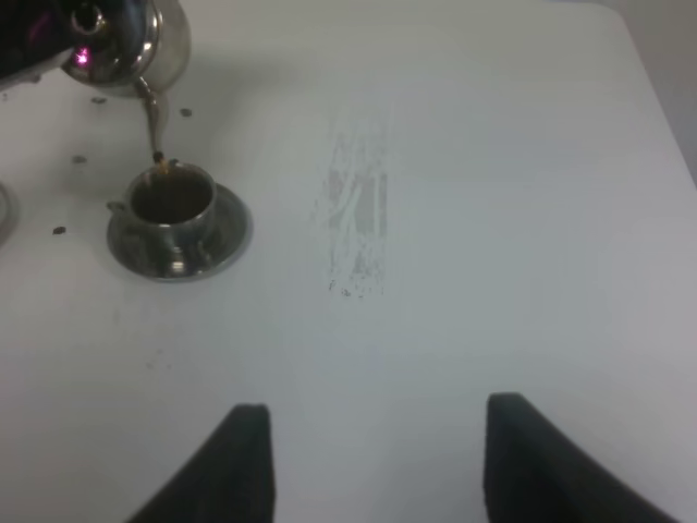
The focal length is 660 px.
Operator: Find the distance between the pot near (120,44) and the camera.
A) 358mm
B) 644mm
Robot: A)
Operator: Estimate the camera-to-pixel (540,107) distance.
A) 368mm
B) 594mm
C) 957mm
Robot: B)
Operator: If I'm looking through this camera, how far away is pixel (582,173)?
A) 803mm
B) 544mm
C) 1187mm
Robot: B)
